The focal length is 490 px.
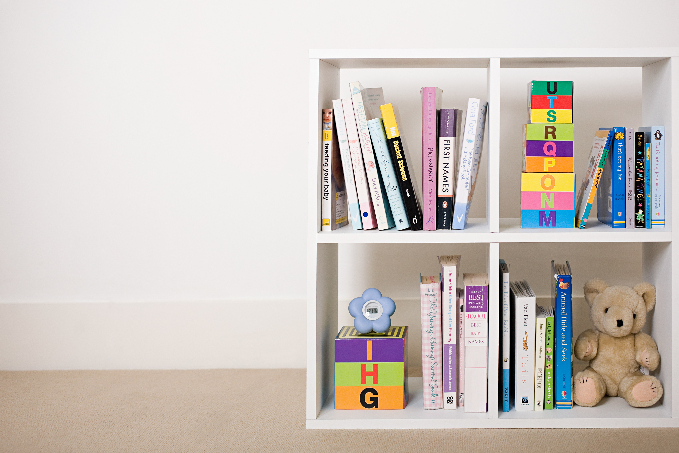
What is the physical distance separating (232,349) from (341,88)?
0.88m

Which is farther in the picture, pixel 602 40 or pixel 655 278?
pixel 602 40

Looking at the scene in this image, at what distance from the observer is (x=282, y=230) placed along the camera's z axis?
5.05ft

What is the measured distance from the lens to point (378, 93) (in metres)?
1.24

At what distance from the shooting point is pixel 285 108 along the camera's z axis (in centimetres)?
151

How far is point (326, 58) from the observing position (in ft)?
3.65

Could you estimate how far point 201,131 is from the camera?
4.98 ft

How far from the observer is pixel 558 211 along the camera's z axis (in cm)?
115

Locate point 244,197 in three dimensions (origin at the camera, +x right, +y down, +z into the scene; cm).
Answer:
(-30, -9, 153)

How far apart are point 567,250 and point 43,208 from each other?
1639 mm

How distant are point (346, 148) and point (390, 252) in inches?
19.3

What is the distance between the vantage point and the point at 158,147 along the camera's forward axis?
1.52m

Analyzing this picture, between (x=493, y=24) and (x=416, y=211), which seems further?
(x=493, y=24)

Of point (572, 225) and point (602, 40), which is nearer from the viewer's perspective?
point (572, 225)

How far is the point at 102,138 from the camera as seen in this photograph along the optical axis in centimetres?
153

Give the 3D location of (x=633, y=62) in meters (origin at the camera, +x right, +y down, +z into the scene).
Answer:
(0.69, -0.38, 1.15)

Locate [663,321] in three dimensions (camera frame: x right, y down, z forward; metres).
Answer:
(0.75, 0.22, 1.14)

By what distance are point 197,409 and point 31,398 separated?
1.59 feet

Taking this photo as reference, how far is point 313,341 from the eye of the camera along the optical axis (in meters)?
1.13

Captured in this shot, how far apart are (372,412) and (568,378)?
462mm

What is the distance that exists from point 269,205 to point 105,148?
539 mm
